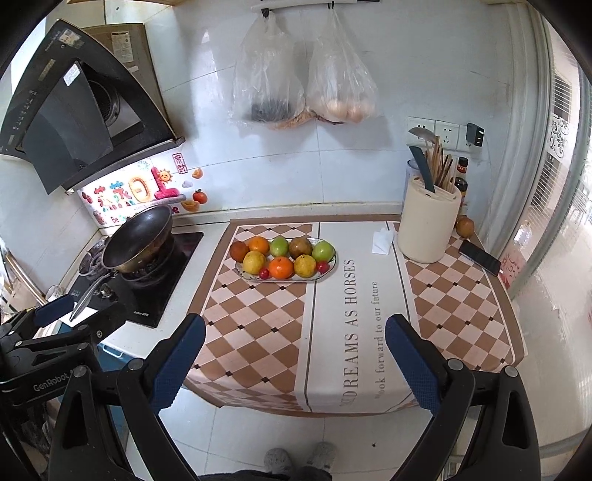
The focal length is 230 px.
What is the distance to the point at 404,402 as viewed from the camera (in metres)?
0.428

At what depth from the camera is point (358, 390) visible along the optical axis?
0.372m

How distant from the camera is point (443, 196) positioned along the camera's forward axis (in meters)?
0.448

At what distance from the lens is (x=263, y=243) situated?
2.087 ft

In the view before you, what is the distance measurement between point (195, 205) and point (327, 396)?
77.6cm

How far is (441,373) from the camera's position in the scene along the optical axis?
0.211ft

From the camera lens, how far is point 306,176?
27.20 inches

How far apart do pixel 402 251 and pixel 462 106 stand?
1.623ft

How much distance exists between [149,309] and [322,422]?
37.19 inches

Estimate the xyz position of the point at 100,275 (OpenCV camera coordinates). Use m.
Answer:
(-0.818, 0.101, 0.697)

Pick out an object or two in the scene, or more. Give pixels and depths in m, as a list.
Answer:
- phone [479, 257]: 0.528 m
- folded tissue [383, 241]: 0.625 m
- oval plate [332, 265]: 0.583 m
- wok [139, 239]: 0.719 m
- lone brown fruit [465, 226]: 0.583 m
- cream utensil holder [429, 226]: 0.488 m

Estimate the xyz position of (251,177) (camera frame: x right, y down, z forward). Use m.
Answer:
(-0.140, -0.241, 0.713)

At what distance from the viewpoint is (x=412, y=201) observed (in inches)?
19.61

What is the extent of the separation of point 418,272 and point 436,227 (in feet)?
0.442

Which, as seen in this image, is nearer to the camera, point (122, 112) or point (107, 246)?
point (122, 112)

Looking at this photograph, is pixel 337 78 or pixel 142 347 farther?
pixel 142 347

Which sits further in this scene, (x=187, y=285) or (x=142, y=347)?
(x=187, y=285)

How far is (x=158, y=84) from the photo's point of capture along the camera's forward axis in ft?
1.540
